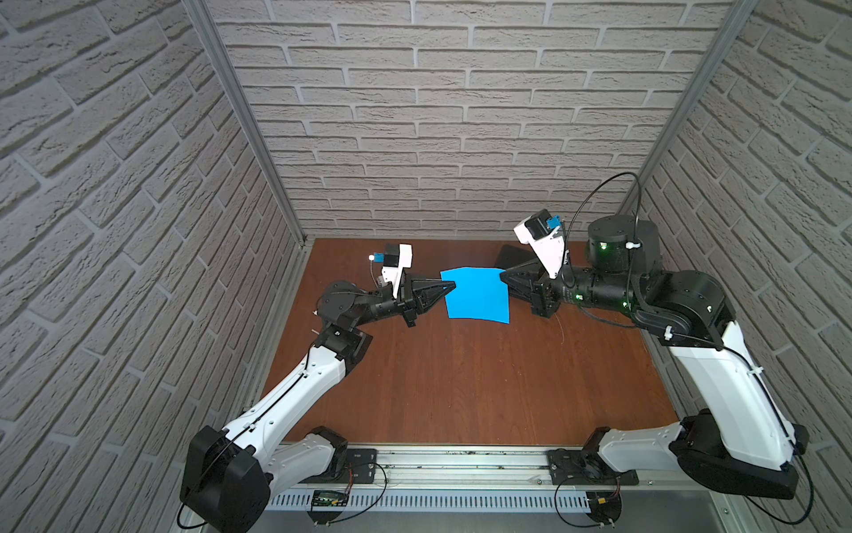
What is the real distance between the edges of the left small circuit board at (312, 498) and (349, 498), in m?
0.089
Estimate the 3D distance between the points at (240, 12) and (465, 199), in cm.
75.6
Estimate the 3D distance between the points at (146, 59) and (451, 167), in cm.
73.4
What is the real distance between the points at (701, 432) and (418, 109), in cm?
91.2
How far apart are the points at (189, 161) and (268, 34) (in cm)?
35.4
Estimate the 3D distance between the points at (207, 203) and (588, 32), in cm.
98.3
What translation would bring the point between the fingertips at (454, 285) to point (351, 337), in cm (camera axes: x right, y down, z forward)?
-18.3, 9.3, -1.4
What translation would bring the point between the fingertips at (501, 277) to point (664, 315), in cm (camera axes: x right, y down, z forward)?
14.0, 3.8, -19.8
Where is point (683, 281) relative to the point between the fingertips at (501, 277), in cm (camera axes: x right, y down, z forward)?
17.6, 0.1, -17.9
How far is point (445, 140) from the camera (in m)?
0.967
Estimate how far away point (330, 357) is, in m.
0.533
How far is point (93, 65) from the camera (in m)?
0.498
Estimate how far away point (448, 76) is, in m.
0.829
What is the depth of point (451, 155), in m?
1.004
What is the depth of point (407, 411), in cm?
84.0
